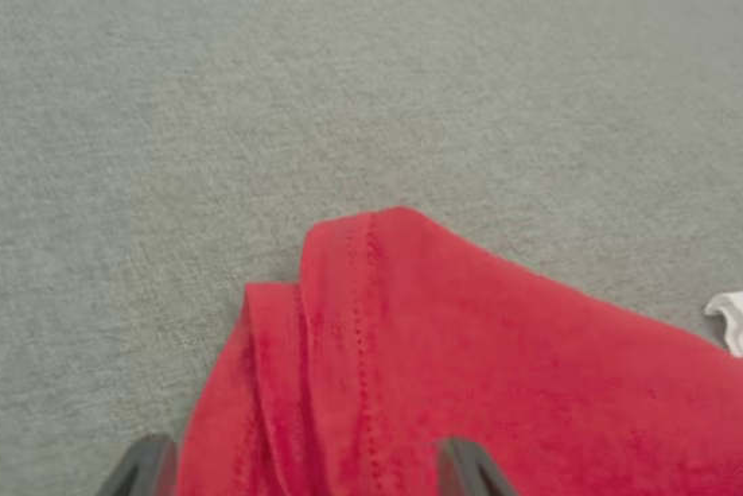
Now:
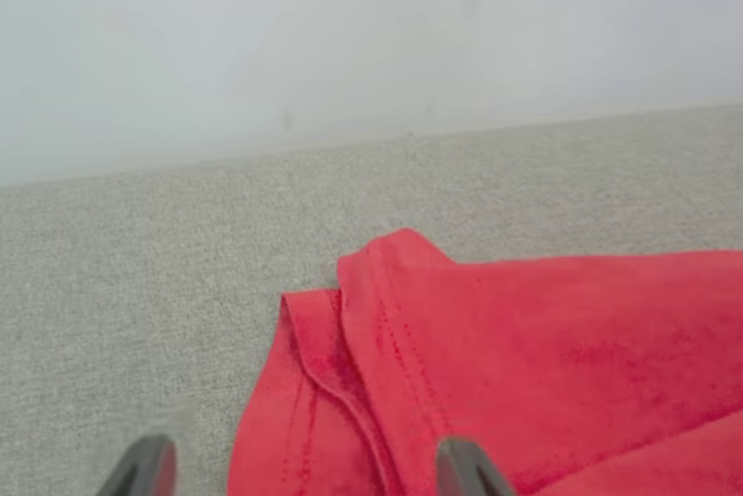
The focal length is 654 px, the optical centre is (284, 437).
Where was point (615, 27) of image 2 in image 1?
out of view
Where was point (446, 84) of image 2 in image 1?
out of view
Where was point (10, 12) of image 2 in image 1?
out of view
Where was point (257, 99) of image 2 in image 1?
out of view
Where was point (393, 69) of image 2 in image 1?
out of view
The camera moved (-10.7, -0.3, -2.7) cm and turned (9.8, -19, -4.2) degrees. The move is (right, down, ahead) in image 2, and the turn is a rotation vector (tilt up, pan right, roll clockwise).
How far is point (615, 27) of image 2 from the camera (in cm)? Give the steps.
Match in image 1: out of view, so can't triangulate
Estimated depth ≈ 44.1 cm
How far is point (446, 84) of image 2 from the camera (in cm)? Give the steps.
Match in image 1: out of view, so can't triangulate
Estimated depth ≈ 44.6 cm
